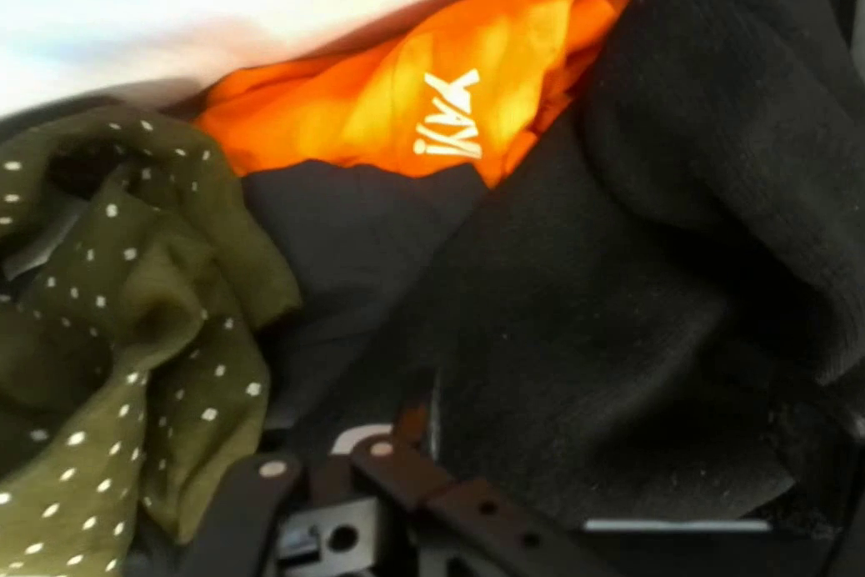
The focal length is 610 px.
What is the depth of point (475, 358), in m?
0.184
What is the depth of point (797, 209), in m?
0.160
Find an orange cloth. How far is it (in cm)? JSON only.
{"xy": [470, 92], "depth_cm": 19.3}
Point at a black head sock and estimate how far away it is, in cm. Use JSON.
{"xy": [570, 301], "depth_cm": 18.6}
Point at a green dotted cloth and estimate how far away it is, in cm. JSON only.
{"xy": [179, 301], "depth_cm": 18.3}
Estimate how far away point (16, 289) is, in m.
0.223
